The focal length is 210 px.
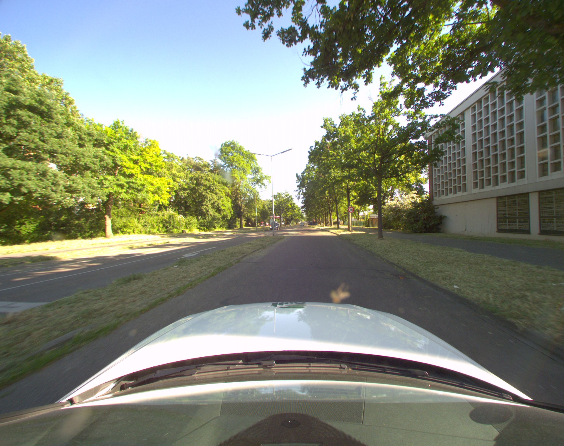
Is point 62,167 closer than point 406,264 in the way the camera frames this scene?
No

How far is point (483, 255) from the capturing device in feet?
22.7

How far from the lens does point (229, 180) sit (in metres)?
47.8

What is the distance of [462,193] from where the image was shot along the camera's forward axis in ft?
55.8

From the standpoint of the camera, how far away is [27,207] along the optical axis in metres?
17.2

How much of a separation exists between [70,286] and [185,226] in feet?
113

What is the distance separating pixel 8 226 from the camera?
1695 centimetres

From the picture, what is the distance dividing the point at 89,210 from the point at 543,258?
44258mm

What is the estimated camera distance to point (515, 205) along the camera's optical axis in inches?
498

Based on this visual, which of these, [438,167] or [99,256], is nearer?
[99,256]

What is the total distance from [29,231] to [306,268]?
29.4 m

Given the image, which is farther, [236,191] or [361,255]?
[236,191]

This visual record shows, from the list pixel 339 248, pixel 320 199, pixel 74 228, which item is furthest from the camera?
pixel 320 199

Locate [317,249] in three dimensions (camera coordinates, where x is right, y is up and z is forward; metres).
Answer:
(1.81, -1.53, 11.97)

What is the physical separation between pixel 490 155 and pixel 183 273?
19.5 meters

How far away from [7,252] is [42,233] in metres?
12.1

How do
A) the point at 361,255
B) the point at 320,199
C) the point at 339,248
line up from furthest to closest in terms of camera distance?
the point at 320,199
the point at 339,248
the point at 361,255

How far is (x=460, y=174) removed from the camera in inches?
679

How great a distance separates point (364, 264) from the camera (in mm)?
7542

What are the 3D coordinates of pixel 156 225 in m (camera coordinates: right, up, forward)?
(-20.93, -0.56, 34.25)

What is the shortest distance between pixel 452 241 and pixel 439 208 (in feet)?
32.1

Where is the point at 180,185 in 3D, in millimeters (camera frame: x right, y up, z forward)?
(-21900, 7464, 43933)

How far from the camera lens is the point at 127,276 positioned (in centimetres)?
638
